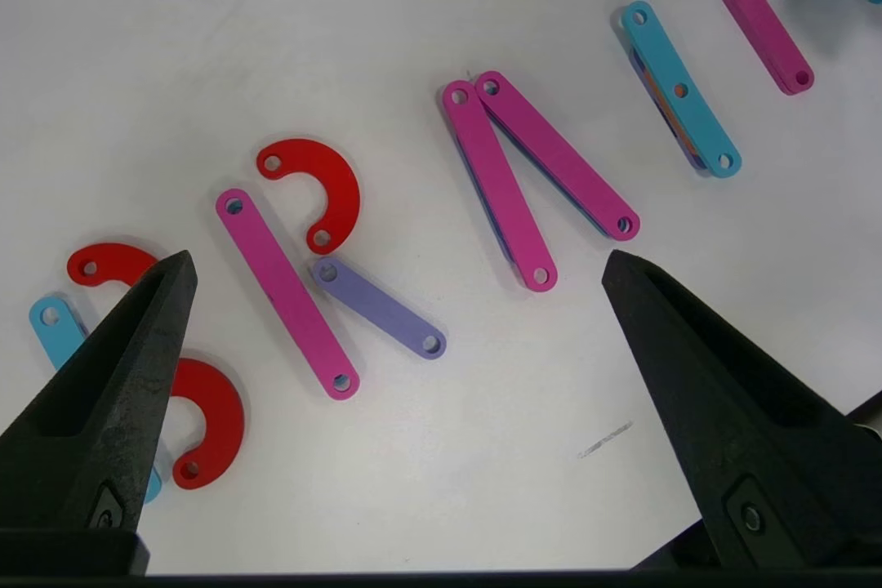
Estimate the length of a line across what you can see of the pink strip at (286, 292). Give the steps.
Real size ≈ 13.1 cm
Edge pixels: (225, 191), (349, 396)
Apparent size = sqrt((349 - 225)^2 + (396 - 191)^2) = 240 px
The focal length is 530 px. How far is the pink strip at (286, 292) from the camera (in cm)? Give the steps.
Depth = focal length * real size / apparent size = 530 * 13.1 / 240 = 28.9 cm
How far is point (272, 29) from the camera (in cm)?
30.2
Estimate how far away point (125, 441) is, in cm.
8.5
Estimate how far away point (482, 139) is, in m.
0.30
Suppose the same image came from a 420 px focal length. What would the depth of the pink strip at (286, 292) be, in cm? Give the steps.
Depth = focal length * real size / apparent size = 420 * 13.1 / 240 = 22.9 cm
